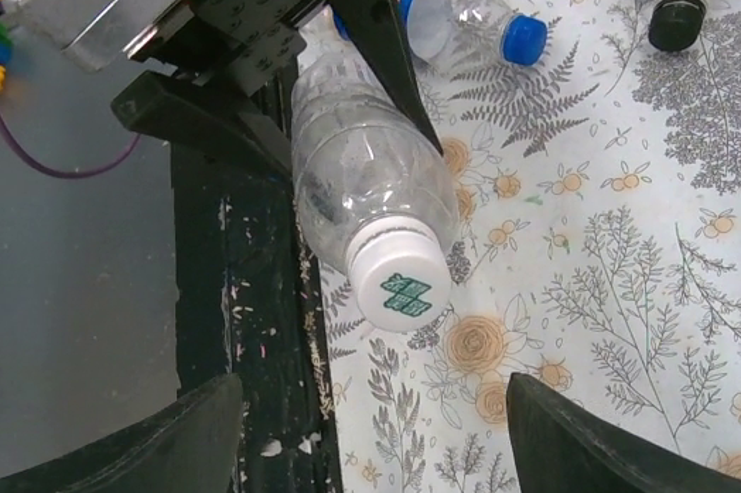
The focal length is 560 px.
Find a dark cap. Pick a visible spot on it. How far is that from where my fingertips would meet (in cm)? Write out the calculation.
Where the fingertips would meet: pixel (374, 387), depth ≈ 14.9 cm
Dark cap: pixel (679, 16), depth ≈ 34.0 cm
Ahead = object depth − fingertip depth = 34.0 − 14.9 = 19.1 cm
Right of the fingertips ≈ 18.7 cm
Down from the fingertips ≈ -20.4 cm
Straight-line distance = √(ahead² + right² + down²) = √(19.1² + 18.7² + (-20.4)²) = 33.6 cm
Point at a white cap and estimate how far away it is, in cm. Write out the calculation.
Pixel: (399, 274)
Edges: (381, 220), (417, 328)
Span in pixels = √((417 − 381)² + (328 − 220)²) = 114 px
True span ≈ 3.5 cm
Distance from the camera = focal length × true span ÷ span in pixels = 560 × 3.5 ÷ 114 = 17.2 cm
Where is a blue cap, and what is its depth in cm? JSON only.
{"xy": [525, 37], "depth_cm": 37.2}
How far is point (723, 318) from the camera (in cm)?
31.2
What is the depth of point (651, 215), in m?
0.345
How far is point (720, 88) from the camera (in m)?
0.351
